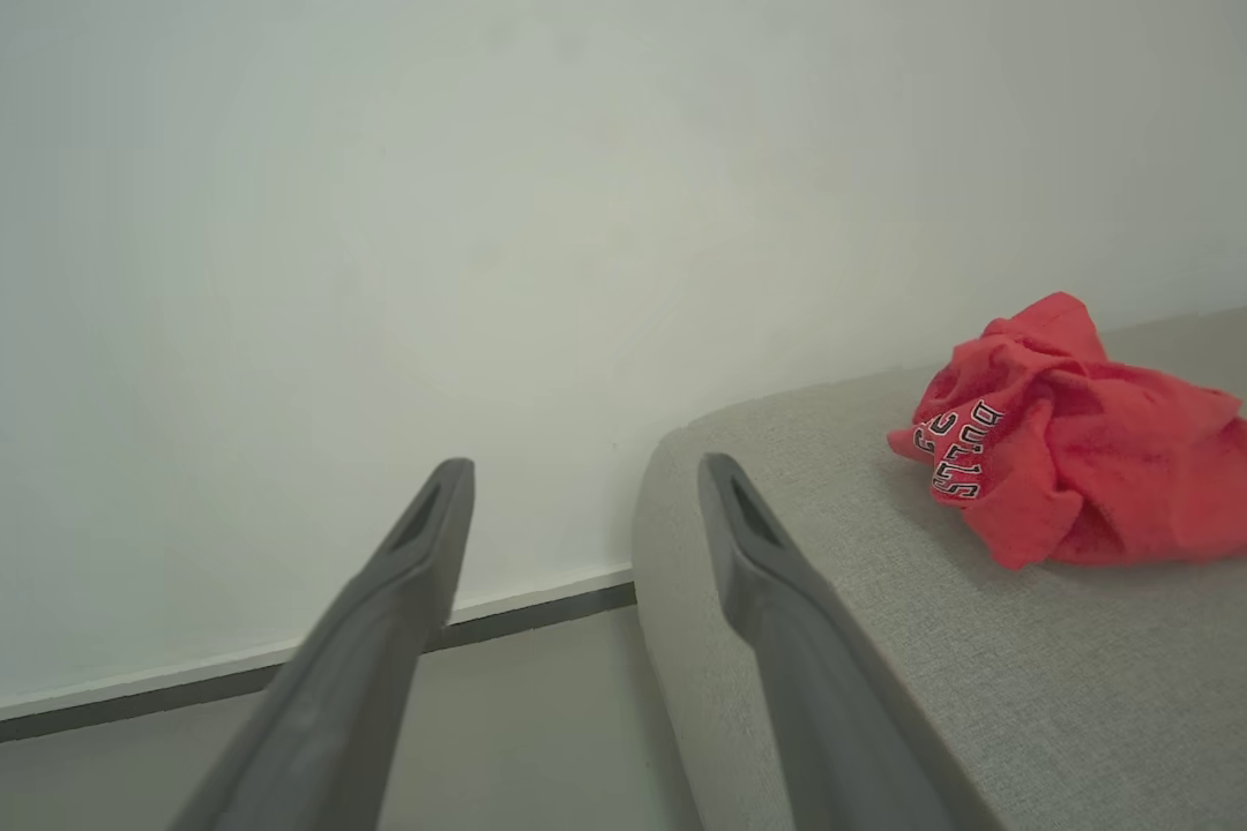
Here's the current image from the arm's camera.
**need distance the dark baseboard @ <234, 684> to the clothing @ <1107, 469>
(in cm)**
Close to 87.7 centimeters.

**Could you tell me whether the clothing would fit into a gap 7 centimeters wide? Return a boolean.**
False

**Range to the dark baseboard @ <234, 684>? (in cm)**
70.2 centimeters or so.

